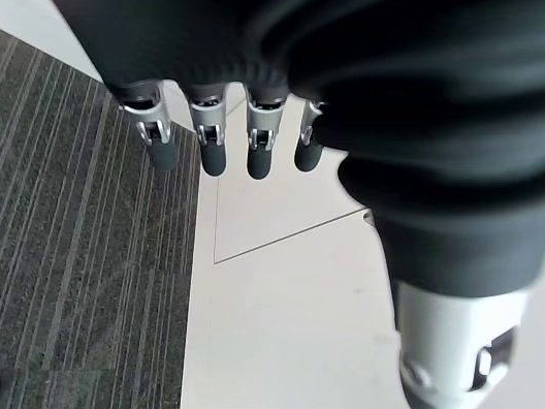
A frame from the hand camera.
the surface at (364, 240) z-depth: 17.0 inches
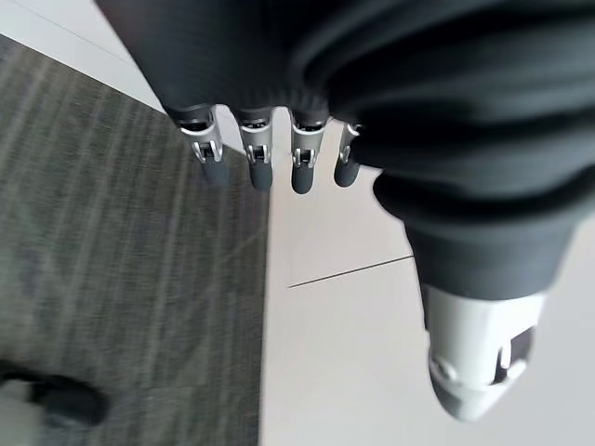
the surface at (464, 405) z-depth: 2.9 inches
